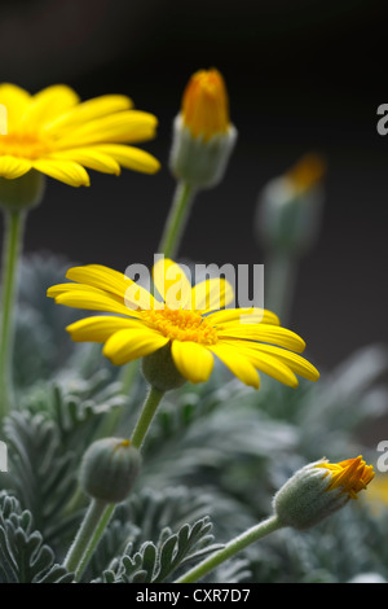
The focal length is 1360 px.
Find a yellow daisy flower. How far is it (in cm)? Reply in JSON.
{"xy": [183, 325], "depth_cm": 23.4}
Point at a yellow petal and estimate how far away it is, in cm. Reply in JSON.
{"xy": [113, 130], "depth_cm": 26.8}
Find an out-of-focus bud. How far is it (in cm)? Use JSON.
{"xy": [202, 131], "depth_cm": 27.6}
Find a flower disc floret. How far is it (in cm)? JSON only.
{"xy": [183, 325], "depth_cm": 23.4}
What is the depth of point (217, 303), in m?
0.250
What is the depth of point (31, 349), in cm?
32.5
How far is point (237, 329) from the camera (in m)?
0.237
